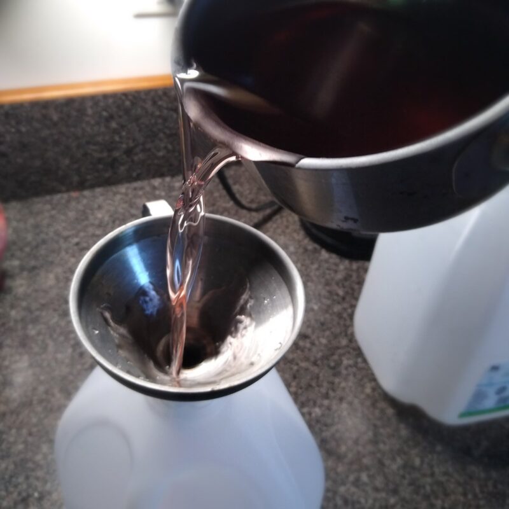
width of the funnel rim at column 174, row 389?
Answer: That'd be about 12.1 cm.
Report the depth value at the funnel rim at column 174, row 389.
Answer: 45.7 cm.
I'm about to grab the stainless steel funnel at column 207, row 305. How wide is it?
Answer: It measures about 13.9 cm.
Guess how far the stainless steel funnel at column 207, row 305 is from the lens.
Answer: 56.6 cm from the camera.
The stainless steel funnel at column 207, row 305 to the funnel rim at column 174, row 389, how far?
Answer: It's about 11.6 cm.
